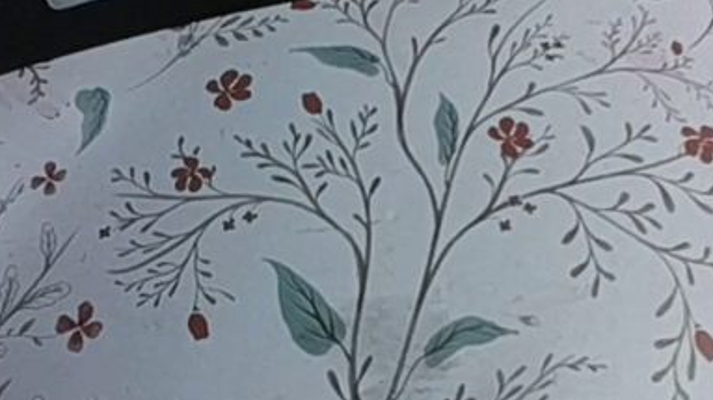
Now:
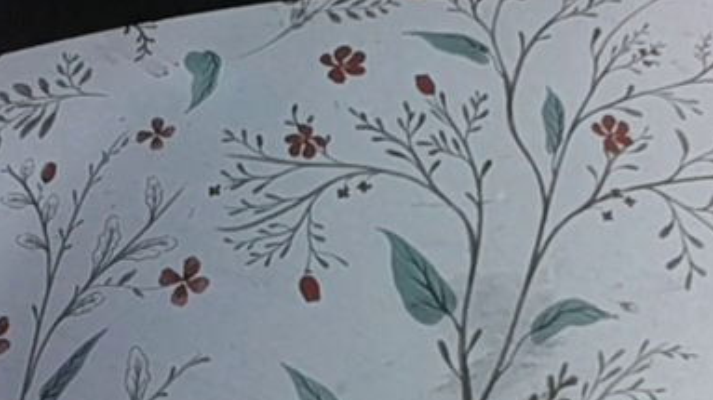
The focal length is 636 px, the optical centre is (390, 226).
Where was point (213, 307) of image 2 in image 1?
[107, 352]
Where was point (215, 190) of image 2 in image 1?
[105, 232]
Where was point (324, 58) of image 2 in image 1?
[211, 85]
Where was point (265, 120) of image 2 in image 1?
[152, 155]
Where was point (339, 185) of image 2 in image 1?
[225, 217]
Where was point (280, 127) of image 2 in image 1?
[166, 162]
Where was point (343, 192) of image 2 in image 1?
[229, 224]
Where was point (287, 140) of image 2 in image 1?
[173, 174]
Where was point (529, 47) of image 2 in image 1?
[422, 52]
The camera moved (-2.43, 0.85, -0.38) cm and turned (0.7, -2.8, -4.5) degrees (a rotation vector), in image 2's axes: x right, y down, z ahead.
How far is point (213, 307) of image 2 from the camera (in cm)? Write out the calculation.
Match in image 1: (107, 352)
Lens distortion: too large to triangulate
Depth ≈ 16.9 cm
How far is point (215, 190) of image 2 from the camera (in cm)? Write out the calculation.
Match in image 1: (105, 232)
Lens distortion: too large to triangulate
Depth ≈ 18.7 cm
